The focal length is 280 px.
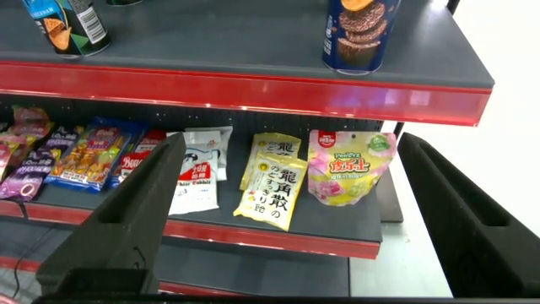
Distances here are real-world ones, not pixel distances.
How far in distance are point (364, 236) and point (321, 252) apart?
109 mm

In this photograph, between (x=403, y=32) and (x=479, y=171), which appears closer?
(x=403, y=32)

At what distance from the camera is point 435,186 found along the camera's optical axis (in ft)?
0.317

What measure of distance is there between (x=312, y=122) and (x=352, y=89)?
471 mm

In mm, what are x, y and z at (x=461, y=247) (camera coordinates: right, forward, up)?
(58, 82, -28)

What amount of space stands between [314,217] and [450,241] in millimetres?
591

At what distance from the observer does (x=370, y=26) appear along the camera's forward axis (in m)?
0.250

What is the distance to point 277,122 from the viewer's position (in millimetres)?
782

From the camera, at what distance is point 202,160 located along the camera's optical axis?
2.321 ft

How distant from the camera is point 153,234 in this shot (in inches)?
3.59

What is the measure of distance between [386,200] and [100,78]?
3.684ft

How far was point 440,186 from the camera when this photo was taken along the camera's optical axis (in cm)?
9.4

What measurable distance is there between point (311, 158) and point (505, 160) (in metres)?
1.349

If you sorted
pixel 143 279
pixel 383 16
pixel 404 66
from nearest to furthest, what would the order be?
1. pixel 143 279
2. pixel 383 16
3. pixel 404 66

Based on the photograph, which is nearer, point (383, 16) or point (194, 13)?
point (383, 16)

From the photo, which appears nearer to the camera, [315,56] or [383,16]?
[383,16]

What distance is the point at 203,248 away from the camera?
3.252 ft

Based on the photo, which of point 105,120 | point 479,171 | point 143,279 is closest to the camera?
point 143,279

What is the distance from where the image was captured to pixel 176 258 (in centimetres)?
97.7

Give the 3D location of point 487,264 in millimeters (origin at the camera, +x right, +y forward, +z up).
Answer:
(57, 72, -29)

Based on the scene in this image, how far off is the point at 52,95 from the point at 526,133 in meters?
1.982

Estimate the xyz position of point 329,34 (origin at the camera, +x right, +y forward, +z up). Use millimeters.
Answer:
(62, 272, 117)

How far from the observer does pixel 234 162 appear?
760 mm
